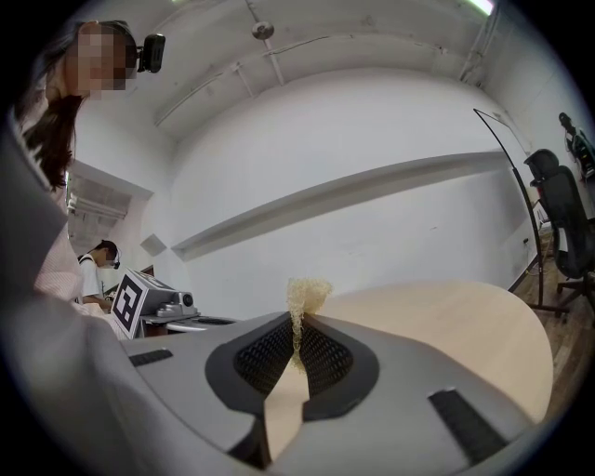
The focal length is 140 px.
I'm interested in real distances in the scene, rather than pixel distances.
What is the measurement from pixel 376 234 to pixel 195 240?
1.459 metres

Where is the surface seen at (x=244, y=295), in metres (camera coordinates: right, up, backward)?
(-0.406, -0.425, -0.994)

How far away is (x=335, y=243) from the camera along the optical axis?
91.9 cm

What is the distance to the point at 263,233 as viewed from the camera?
1.029 metres

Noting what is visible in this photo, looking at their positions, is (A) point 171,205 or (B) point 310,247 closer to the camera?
(B) point 310,247

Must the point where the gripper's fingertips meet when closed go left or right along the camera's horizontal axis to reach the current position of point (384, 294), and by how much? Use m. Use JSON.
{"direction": "right", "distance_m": 0.469}

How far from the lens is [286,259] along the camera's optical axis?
0.968 metres

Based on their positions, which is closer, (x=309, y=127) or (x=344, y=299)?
(x=344, y=299)

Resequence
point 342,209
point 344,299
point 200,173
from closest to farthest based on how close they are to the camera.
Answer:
point 344,299
point 342,209
point 200,173

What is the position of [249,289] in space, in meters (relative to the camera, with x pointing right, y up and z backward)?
(-0.365, -0.377, -0.993)

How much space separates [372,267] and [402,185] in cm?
65.2

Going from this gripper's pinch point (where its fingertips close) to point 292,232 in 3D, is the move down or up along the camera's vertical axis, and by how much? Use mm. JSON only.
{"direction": "up", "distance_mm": 99}

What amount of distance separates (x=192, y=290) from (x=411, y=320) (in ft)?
5.202

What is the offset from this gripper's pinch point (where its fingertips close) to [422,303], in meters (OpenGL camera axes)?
(0.534, -0.220, -0.346)

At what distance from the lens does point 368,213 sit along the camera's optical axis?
0.901 meters

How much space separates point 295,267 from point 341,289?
1.124 feet

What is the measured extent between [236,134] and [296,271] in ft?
4.486

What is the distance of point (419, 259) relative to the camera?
790mm

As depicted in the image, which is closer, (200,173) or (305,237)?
(305,237)

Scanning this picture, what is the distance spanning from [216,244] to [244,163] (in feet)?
2.339

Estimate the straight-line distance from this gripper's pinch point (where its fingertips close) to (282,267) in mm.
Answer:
878

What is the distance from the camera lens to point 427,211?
0.814 meters

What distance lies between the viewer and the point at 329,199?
37.97 inches

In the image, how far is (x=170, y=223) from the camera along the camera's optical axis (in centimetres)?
113.7

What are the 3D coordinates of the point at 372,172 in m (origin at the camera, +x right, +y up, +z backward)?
(0.491, 0.445, -0.822)

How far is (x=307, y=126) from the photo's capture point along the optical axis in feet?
3.109

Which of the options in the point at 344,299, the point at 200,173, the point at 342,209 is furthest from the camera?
the point at 200,173
